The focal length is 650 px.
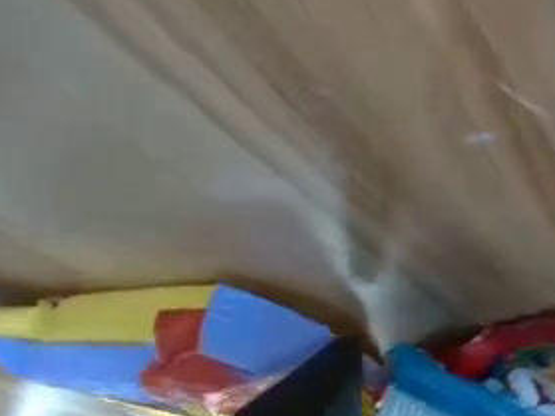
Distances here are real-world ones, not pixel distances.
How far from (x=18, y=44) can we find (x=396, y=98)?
3.8 centimetres

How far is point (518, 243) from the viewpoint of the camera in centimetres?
8.3

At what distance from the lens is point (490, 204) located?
0.08m

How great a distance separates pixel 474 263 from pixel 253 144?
3.6 cm

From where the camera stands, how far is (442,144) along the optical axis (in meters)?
0.07

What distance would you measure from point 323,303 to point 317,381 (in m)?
0.03

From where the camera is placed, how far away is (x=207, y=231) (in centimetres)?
9.7

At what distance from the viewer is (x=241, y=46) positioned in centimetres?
6.5

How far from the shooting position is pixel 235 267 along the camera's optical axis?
0.10 metres

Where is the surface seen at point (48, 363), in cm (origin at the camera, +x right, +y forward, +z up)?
(-3.8, 12.1, -2.7)

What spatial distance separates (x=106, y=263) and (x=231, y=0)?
6.2 cm

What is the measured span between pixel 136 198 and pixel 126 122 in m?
0.02

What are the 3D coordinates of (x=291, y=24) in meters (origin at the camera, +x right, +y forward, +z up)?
(0.002, 0.061, 0.017)

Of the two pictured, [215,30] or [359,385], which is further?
[359,385]

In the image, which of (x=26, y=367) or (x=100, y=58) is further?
(x=26, y=367)

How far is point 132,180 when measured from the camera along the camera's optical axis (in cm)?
8.9

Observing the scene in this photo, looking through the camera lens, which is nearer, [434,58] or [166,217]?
[434,58]

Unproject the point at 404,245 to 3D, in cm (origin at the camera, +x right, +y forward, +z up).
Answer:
(1.8, 8.9, -0.5)

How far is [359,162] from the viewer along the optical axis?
0.250 feet

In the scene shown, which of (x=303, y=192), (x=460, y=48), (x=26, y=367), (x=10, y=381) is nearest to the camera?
(x=460, y=48)

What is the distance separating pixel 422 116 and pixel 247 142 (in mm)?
21

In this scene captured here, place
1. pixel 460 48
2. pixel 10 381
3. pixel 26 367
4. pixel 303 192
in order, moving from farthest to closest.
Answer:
pixel 10 381
pixel 26 367
pixel 303 192
pixel 460 48

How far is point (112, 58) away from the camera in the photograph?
0.07 m
